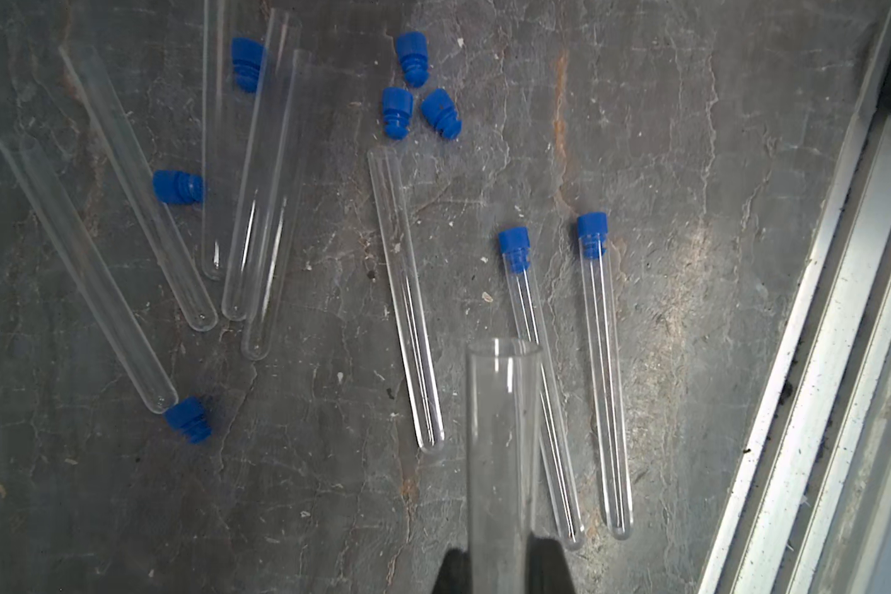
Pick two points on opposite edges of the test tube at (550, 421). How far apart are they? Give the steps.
Real size ~ 16.4 cm
Edge pixels: (512, 227), (576, 549)
Size in pixels = sqrt((576 - 512)**2 + (549 - 227)**2) = 328 px
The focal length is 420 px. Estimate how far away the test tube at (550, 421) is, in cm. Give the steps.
Depth = focal length * real size / size in pixels = 420 * 16.4 / 328 = 21.0 cm
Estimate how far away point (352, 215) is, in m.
0.226
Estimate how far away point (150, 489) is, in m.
0.223
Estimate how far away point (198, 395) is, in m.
0.224
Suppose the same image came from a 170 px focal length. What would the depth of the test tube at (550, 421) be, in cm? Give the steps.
Depth = focal length * real size / size in pixels = 170 * 16.4 / 328 = 8.5 cm
